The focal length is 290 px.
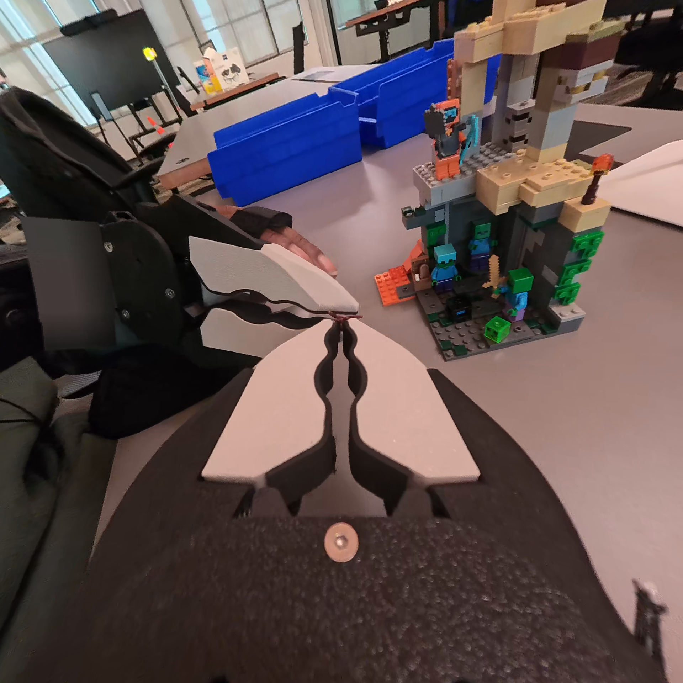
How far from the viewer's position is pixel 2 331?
114 millimetres

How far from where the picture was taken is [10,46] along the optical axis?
427.1cm

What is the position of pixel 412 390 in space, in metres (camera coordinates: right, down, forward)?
(0.022, 0.015, 0.087)

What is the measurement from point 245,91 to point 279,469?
10.546 feet

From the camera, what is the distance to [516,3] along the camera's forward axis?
0.155 meters

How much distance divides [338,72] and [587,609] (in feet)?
5.029

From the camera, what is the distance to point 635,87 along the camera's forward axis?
2162mm

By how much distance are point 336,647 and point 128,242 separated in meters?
0.186

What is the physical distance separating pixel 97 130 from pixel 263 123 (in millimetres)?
6488

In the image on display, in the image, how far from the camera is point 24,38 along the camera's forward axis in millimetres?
4285

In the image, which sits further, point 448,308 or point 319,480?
point 448,308

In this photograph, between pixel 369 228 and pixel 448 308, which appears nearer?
pixel 448 308

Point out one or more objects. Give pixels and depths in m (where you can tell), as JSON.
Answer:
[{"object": "brick castle model", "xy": [517, 229]}, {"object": "worktop", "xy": [554, 425], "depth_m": 0.173}]

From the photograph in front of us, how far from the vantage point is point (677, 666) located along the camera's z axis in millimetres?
108

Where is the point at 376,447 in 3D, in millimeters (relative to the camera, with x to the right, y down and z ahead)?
(9, 26, 70)

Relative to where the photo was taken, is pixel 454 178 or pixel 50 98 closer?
pixel 454 178

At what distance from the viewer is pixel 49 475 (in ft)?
0.699

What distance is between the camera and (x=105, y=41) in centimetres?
420.8
